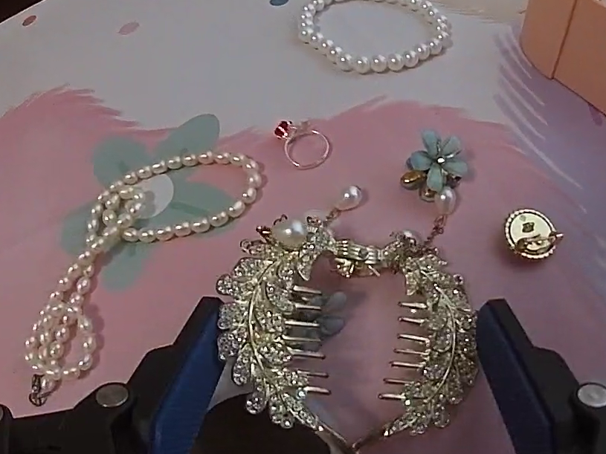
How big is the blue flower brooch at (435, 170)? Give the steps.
Physical size ≈ 2.4 cm
Edges: (420, 195), (456, 136)
Size in pixels = √((456 − 420)² + (195 − 136)²) = 69 px
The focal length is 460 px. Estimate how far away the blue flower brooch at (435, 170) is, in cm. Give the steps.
Depth = focal length × physical size / size in pixels = 460 × 2.4 / 69 = 16.0 cm
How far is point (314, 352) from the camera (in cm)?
12.5
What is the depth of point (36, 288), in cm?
13.8
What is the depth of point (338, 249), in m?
0.138
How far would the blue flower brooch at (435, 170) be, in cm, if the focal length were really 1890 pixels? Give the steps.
Depth = focal length × physical size / size in pixels = 1890 × 2.4 / 69 = 65.7 cm
